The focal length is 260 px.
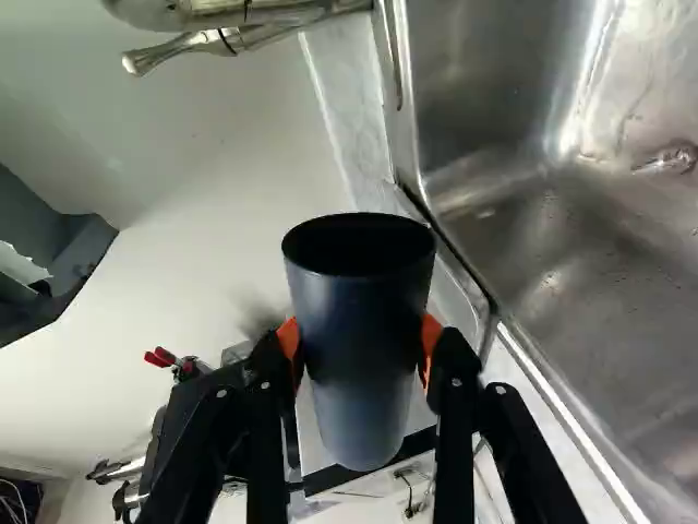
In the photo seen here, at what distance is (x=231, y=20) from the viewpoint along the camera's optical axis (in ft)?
0.698

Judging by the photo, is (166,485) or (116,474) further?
(116,474)

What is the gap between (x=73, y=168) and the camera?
39.4 centimetres

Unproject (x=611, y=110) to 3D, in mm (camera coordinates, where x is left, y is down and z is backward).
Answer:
(-283, -182, -283)

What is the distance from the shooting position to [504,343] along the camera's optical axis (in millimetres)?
294

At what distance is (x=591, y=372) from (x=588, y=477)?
9.9 centimetres

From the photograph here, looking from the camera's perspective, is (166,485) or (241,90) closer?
(166,485)

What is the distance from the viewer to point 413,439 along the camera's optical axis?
15.57 inches

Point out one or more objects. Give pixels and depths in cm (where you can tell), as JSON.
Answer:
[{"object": "steel basin", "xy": [567, 284], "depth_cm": 26.5}, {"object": "dark cup", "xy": [364, 312]}]

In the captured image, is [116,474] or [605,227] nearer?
[605,227]

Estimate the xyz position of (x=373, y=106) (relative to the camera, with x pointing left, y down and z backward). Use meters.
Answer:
(-0.023, -0.265, -0.414)

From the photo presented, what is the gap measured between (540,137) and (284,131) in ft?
1.260

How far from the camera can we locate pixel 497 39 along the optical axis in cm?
27.3

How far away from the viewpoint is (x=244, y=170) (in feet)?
1.517

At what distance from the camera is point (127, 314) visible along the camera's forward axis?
23.95 inches

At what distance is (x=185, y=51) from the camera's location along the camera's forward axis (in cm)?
27.0

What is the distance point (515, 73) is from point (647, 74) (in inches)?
4.84

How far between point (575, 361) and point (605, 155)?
0.255 m
